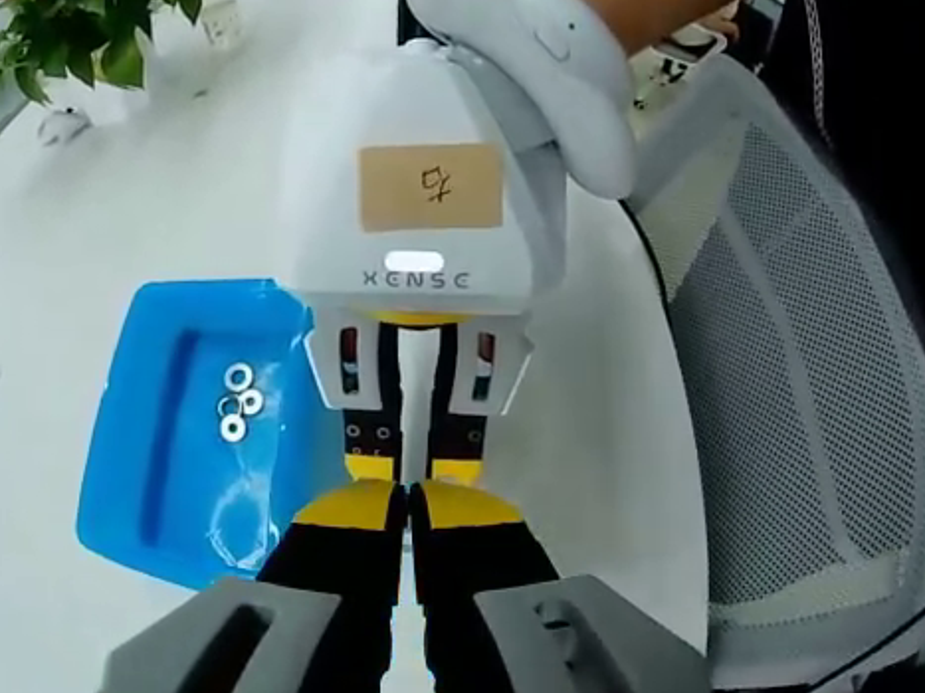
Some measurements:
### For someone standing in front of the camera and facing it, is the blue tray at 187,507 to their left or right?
Right.

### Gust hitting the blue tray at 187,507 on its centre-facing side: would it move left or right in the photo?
Left.

